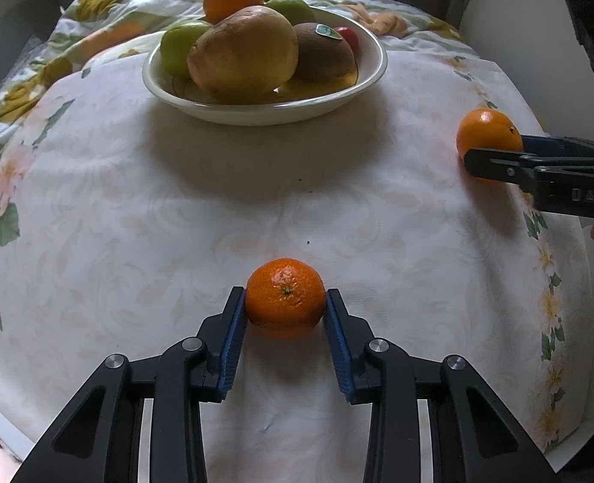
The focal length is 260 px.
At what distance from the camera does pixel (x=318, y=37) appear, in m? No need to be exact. 0.15 m
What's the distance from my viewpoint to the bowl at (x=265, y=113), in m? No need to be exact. 0.13 m
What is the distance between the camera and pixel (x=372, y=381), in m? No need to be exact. 0.07 m
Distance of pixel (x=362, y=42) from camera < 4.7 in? no
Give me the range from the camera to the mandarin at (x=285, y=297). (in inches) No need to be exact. 4 in
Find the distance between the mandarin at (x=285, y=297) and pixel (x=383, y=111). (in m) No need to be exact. 0.16 m
